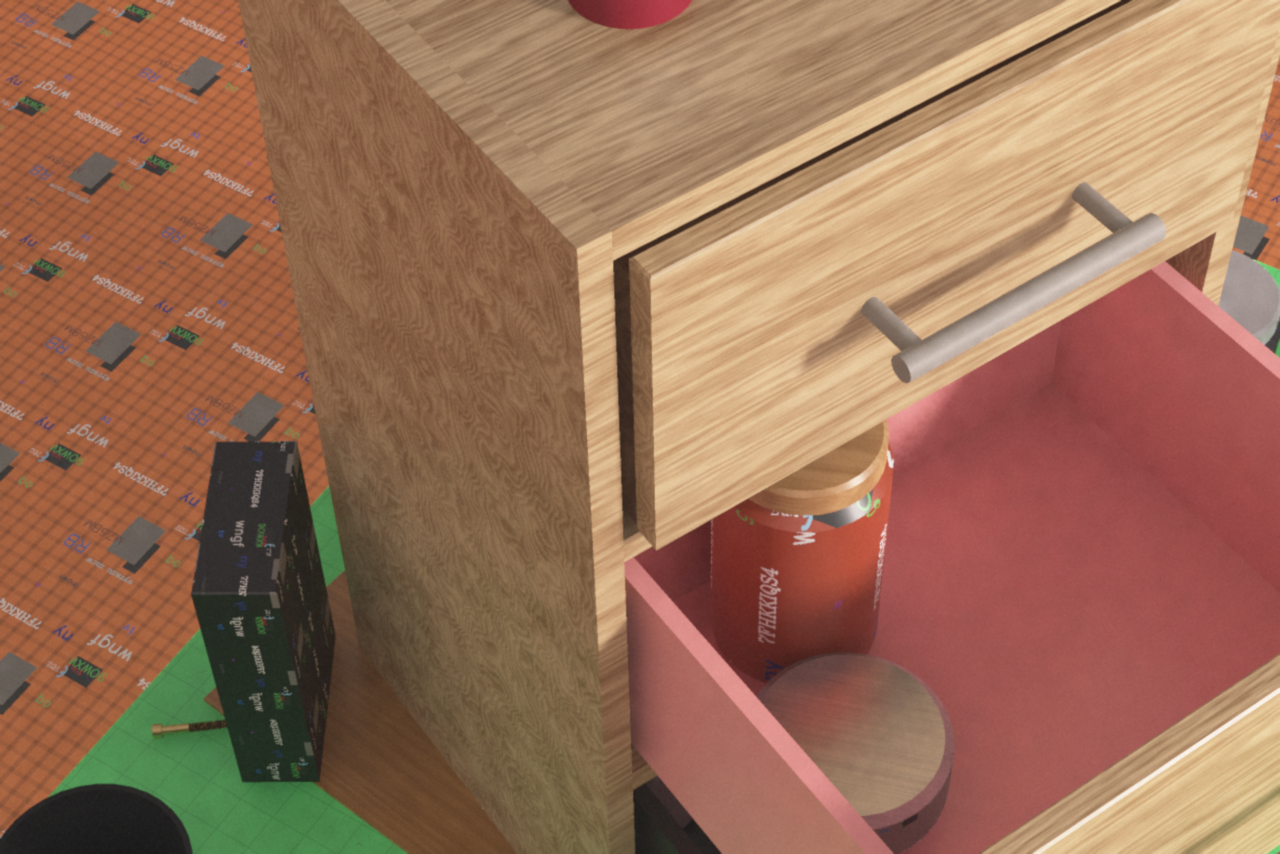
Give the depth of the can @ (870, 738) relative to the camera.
Approximately 96.3 cm.
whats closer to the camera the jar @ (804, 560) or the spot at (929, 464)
The jar @ (804, 560).
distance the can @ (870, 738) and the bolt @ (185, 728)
Approximately 41.4 cm.
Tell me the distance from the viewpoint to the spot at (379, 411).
Approximately 101.8 cm.
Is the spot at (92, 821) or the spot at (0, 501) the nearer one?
The spot at (92, 821).
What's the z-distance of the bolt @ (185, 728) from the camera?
Approximately 121.9 cm.
